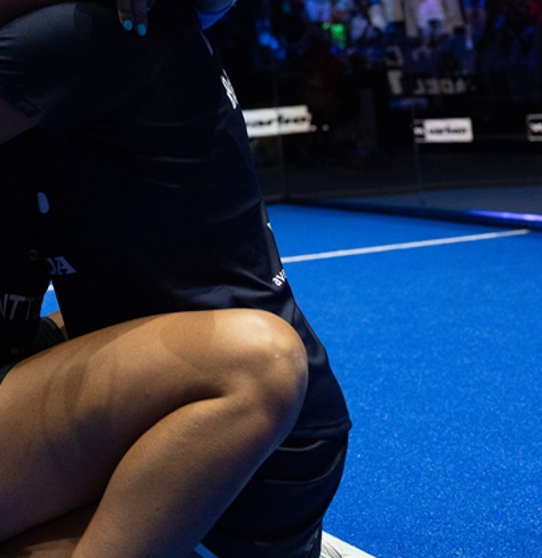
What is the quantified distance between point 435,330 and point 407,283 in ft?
3.46

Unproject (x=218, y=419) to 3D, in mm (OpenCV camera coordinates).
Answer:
(-63, 166, 1527)

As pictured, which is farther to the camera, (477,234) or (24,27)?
(477,234)

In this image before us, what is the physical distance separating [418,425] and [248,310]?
5.35 feet

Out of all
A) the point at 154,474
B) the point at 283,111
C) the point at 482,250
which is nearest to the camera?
the point at 154,474

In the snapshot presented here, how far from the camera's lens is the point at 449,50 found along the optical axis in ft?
25.6

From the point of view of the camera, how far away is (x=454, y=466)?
9.28ft

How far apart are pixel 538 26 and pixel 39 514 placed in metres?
6.19

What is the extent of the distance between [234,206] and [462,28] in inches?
247

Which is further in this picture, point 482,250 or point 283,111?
point 283,111

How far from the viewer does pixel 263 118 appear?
945cm

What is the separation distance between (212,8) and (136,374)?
1.75 ft

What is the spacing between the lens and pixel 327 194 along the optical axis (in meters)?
9.18

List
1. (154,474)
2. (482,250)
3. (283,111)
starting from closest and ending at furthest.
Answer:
(154,474) < (482,250) < (283,111)

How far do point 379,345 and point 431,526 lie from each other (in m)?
1.71

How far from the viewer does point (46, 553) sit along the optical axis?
1.64 metres

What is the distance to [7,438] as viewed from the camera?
1.59 metres

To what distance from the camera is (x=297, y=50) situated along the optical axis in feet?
30.0

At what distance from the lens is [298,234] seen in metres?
7.55

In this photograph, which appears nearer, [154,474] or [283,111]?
[154,474]

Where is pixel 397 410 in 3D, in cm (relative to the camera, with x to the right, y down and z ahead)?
(32, 33, 332)

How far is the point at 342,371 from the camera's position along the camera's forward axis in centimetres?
381

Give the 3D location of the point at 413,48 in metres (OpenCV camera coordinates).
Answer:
(0.87, -1.42, 8.02)
